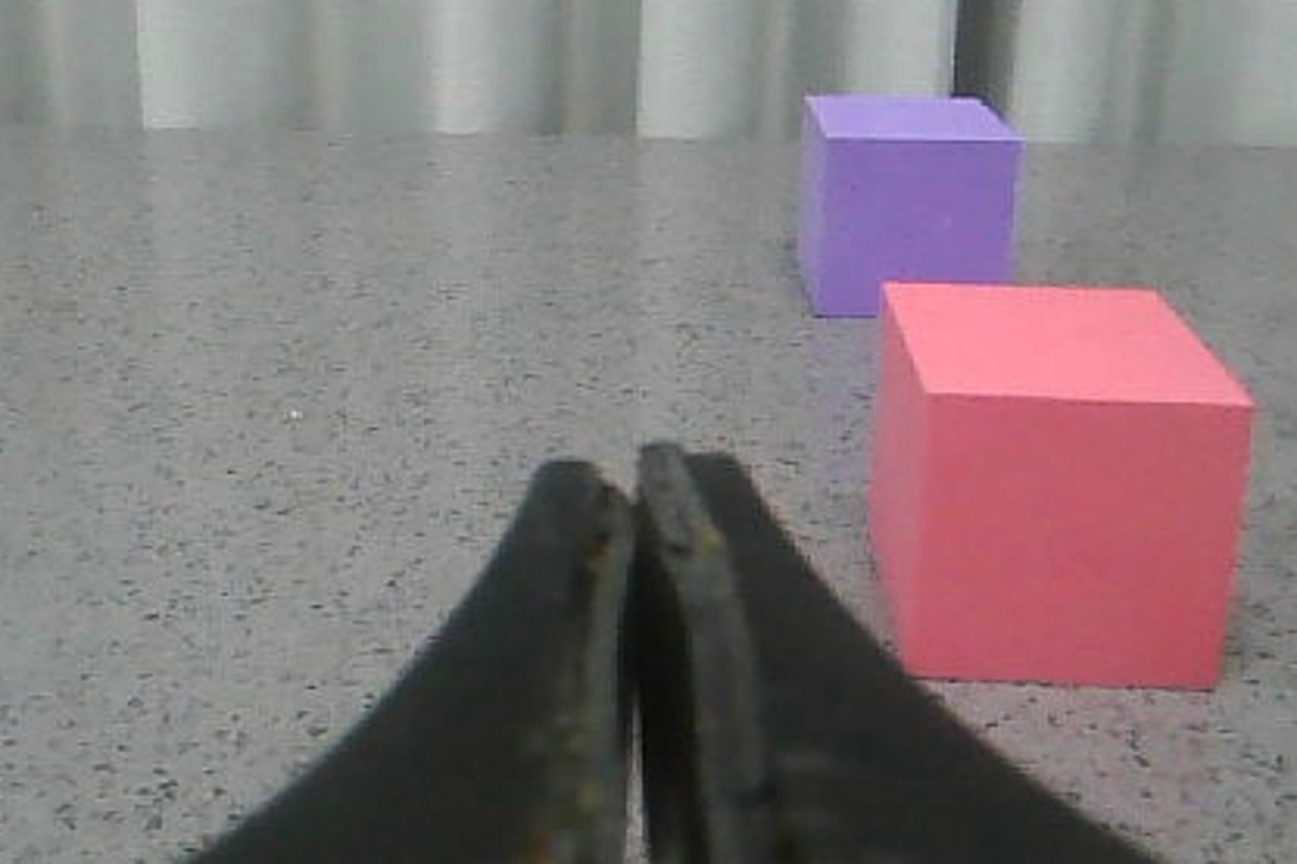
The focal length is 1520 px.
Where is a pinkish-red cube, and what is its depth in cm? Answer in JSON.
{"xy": [1058, 469], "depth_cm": 28.3}
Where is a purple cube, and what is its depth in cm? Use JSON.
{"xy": [908, 179], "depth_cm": 47.4}
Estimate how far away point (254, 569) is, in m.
0.33
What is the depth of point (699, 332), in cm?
46.9
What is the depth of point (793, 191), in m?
0.62
